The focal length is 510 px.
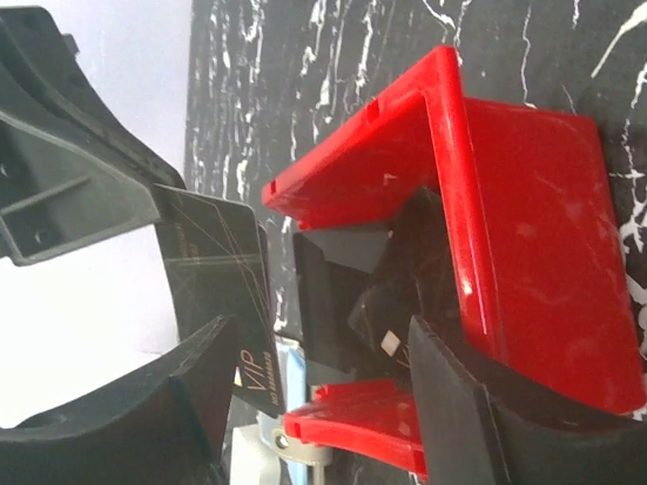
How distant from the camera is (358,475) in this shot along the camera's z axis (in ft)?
1.076

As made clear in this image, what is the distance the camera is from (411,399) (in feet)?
0.734

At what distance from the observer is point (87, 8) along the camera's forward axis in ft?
2.280

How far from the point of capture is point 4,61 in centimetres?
20.6

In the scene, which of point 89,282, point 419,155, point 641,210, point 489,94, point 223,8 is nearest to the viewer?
point 641,210

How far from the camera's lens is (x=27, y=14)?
0.217 meters

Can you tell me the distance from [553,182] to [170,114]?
0.713 m

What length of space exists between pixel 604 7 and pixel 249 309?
0.534 ft

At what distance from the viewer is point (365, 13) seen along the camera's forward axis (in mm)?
315

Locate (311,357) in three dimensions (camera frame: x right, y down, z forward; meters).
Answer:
(-0.006, 0.064, 0.280)

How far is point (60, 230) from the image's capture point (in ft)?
0.679

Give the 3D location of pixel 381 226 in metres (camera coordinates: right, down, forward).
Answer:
(0.032, -0.009, 0.279)

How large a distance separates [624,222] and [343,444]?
0.418 ft

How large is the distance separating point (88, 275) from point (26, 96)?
673 mm

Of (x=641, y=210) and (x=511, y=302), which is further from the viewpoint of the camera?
(x=641, y=210)

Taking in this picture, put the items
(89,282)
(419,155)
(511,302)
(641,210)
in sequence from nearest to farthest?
(511,302) < (641,210) < (419,155) < (89,282)

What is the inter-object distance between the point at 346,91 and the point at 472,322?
0.788ft

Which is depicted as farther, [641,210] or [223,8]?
[223,8]

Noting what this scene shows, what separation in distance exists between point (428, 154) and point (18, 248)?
0.546 ft

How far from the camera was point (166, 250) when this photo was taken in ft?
0.590

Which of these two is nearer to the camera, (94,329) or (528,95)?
(528,95)

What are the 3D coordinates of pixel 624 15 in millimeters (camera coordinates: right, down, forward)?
(102, -77, 173)

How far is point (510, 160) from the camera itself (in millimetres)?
150
